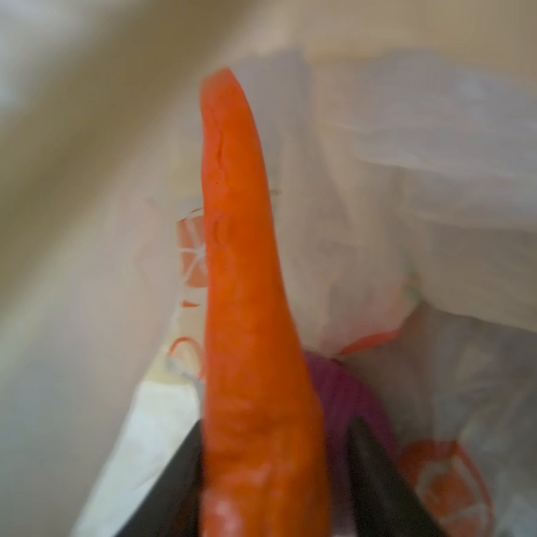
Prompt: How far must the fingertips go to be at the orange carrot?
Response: The orange carrot sits 0.029 meters from the gripper's fingertips.

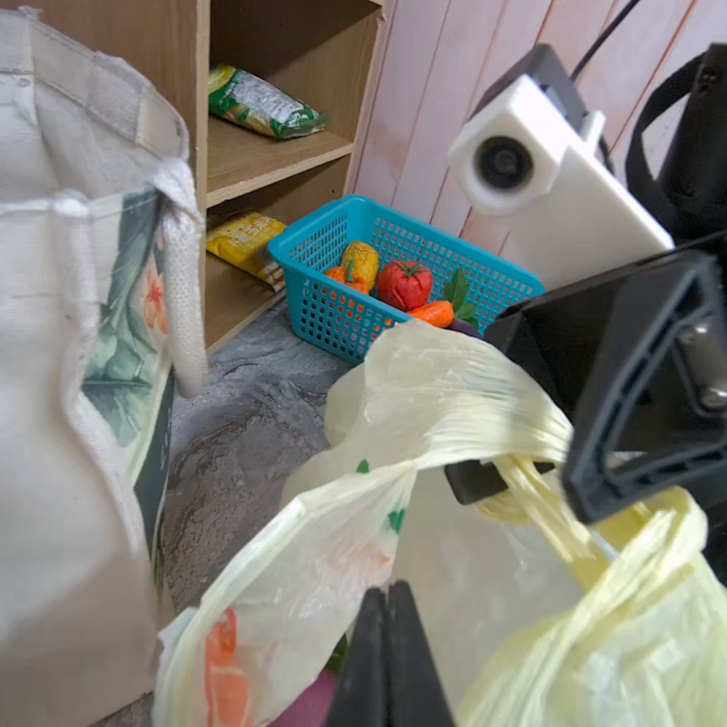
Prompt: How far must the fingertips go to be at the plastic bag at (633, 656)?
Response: The plastic bag at (633, 656) sits 0.065 meters from the gripper's fingertips.

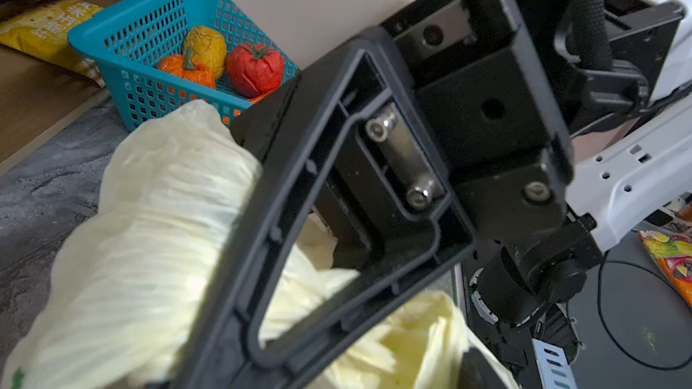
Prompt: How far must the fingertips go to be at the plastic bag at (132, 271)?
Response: The plastic bag at (132, 271) sits 0.062 meters from the gripper's fingertips.

